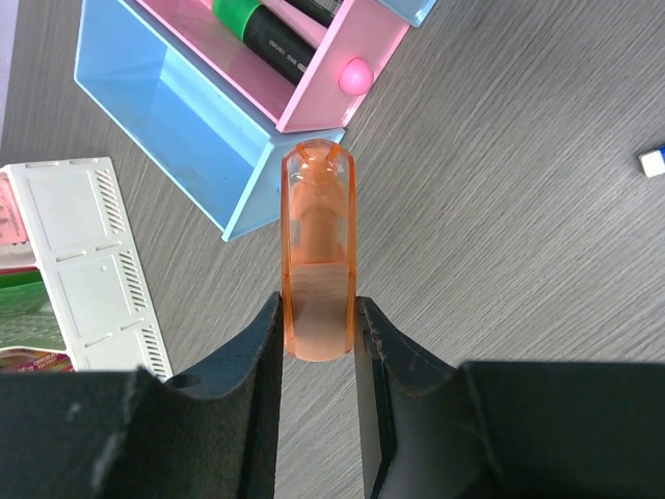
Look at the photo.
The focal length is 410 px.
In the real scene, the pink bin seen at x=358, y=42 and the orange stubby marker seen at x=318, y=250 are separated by 5.1 inches, point to point.
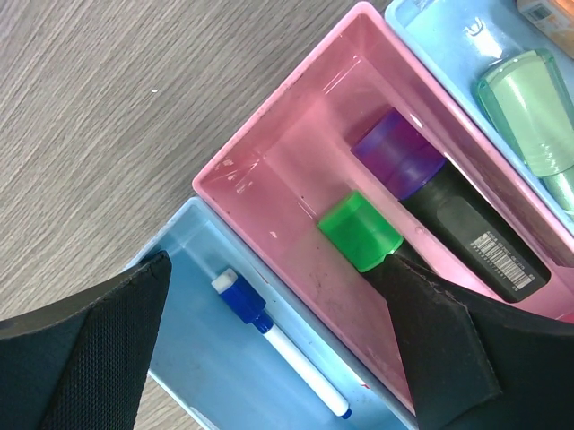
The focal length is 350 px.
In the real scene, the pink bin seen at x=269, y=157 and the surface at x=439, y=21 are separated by 3.7 inches, point to point.
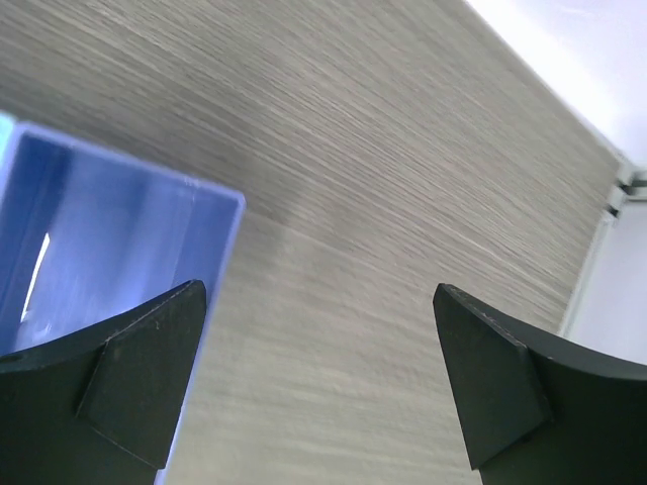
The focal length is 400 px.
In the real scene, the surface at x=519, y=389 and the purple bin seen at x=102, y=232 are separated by 7.5 inches, point to point.
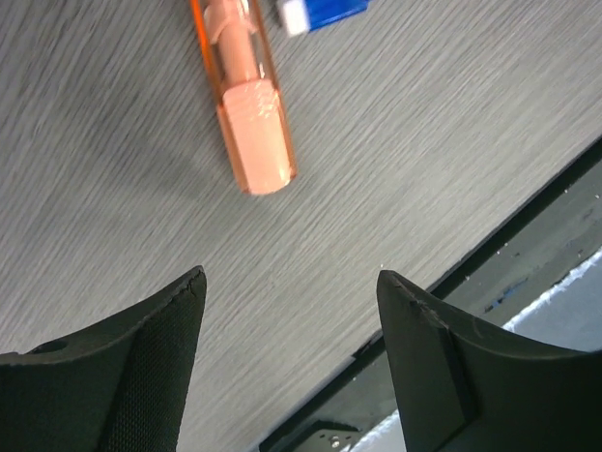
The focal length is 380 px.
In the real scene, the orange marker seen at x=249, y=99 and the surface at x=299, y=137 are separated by 1.5 inches, point to point.
